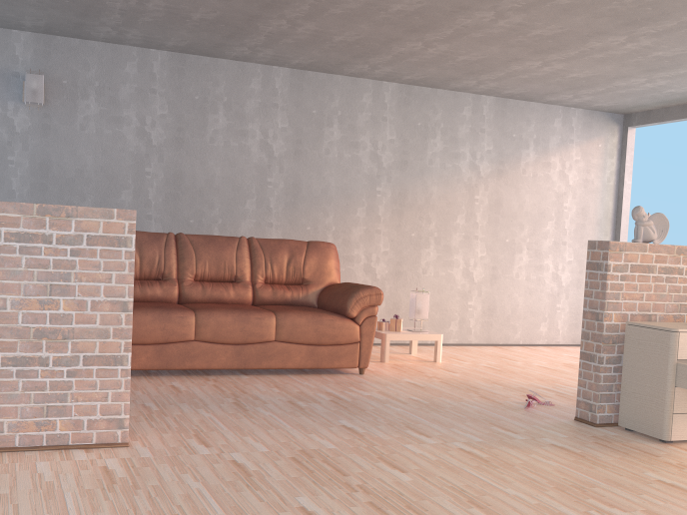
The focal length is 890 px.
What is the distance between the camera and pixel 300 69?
8015 millimetres

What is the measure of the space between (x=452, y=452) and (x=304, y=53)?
4.18 meters

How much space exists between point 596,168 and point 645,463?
5603mm

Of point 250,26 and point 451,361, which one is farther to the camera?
point 451,361

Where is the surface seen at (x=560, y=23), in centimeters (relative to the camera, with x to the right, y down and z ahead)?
(142, -153, 581)

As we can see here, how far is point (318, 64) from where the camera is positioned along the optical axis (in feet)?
25.4

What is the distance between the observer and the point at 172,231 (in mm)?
7673

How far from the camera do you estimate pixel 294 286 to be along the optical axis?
695 cm

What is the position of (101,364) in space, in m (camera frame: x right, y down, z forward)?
(-1.06, 0.47, 3.94)

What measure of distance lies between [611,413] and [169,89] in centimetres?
463

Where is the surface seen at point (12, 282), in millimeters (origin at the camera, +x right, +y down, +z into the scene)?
(-1383, 110, 3802)

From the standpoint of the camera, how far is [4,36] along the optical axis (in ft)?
23.5

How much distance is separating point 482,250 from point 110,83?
3773 mm

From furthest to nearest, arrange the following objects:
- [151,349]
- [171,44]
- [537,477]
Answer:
[171,44], [151,349], [537,477]

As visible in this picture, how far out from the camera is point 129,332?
3.98m

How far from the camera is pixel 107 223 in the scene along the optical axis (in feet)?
12.9

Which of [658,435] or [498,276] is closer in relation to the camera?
[658,435]

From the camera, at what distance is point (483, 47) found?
6652 mm

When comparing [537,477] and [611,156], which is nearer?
[537,477]

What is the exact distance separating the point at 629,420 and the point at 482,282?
13.2 feet

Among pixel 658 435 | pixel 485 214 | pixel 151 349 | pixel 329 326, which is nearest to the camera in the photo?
pixel 658 435

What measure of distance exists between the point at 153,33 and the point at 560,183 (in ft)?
14.2

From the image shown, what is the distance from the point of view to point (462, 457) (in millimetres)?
4046
